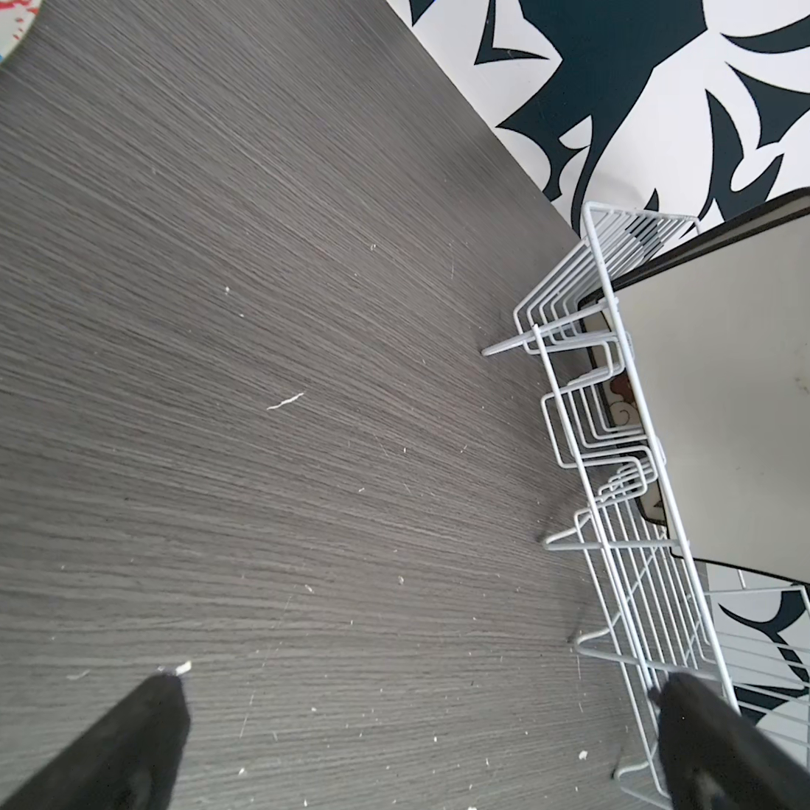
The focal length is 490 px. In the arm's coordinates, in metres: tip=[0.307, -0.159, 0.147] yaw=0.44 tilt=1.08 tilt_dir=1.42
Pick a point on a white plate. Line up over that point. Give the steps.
White plate: at (799, 421)
Spot straight below the gripper: (145, 668)
Error right in the image ~ 0.288 m
Error up in the image ~ 0.120 m
Image right, in the arm's axes = (cos(yaw), sin(yaw)) = (cos(0.44), sin(0.44)) = (0.905, 0.426)
Image up, in the arm's axes = (-sin(yaw), cos(yaw)) = (-0.426, 0.905)
Move = error right * image right + error up * image up = 0.288 * (0.905, 0.426) + 0.120 * (-0.426, 0.905) = (0.210, 0.231) m
Goal = tip + move = (0.307, -0.159) + (0.210, 0.231) = (0.517, 0.072) m
Length of the move = sqrt(0.210**2 + 0.231**2) = 0.312 m
Already lined up (within 0.02 m)? 0.312 >= 0.02, so no
